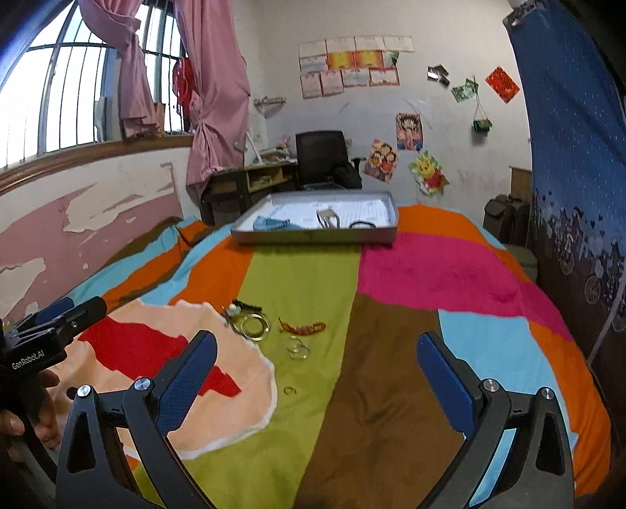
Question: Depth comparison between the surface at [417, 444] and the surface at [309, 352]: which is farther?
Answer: The surface at [309, 352]

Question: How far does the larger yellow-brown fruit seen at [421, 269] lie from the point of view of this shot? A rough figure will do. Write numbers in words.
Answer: Not found

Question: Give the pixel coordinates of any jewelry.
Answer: [254, 323]

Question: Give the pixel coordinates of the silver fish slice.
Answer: Not in view

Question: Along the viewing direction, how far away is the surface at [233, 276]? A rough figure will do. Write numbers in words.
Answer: Four hundred fifty-nine millimetres

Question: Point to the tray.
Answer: [313, 235]

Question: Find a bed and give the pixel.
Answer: [391, 352]

